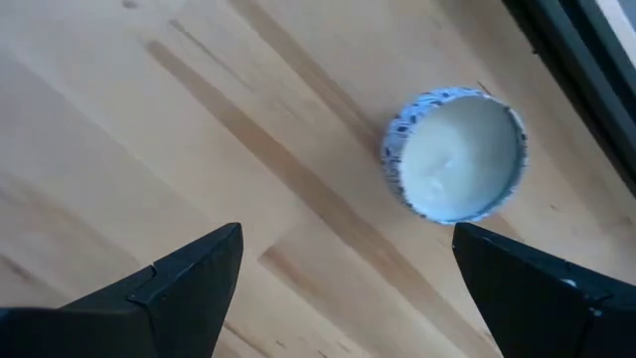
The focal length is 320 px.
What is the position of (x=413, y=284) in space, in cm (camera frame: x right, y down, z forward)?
(5.5, 6.5, 19.5)

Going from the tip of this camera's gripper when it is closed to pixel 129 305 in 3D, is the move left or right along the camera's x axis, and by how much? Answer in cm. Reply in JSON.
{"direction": "left", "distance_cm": 4.5}

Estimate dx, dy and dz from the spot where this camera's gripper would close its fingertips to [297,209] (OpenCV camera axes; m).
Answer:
(-0.025, -0.002, 0.067)

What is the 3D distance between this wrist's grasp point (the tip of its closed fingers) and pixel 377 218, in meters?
0.075

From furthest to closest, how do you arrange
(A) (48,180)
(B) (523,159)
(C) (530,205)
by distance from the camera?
(C) (530,205) → (A) (48,180) → (B) (523,159)

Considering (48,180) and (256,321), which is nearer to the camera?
(48,180)

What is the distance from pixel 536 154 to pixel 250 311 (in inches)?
7.39

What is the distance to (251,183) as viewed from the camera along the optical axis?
17.0 centimetres

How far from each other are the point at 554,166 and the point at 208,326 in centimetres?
19.4

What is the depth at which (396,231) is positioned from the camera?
184 mm

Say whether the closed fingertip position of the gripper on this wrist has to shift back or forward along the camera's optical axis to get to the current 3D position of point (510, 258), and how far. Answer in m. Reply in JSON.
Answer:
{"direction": "back", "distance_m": 0.030}

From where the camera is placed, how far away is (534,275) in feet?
0.235

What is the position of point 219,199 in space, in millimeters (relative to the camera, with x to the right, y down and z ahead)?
(-56, 11, 171)

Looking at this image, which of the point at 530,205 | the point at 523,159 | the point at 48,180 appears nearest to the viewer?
the point at 523,159

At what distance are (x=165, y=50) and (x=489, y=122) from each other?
15.1cm

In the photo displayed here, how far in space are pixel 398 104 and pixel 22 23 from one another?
0.581 ft

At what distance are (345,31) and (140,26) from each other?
0.095 m

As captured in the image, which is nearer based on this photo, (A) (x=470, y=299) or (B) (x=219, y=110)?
(B) (x=219, y=110)

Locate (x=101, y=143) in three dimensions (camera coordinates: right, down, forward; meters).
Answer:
(-0.111, -0.018, 0.158)

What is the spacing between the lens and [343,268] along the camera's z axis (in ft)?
0.619

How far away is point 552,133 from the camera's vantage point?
17.5cm

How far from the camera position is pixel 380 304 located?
198 mm

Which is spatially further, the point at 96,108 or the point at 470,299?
the point at 470,299

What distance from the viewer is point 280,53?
0.153 metres

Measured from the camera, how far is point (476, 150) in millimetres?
145

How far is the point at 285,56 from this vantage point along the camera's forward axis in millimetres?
154
